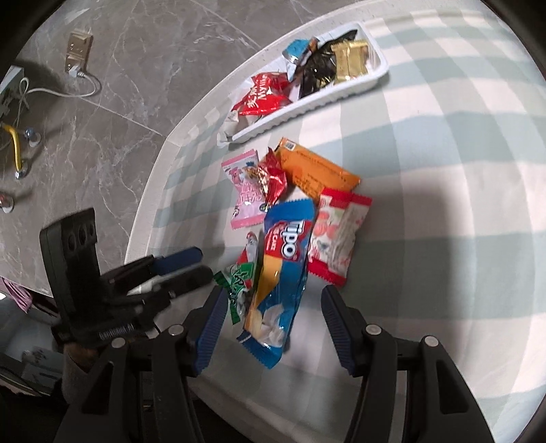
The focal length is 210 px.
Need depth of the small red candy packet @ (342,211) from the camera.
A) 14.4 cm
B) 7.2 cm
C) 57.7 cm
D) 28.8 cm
A
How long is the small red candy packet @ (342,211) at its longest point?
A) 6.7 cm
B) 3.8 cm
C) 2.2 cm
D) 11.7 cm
A
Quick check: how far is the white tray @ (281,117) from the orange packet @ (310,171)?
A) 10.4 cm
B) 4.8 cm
A
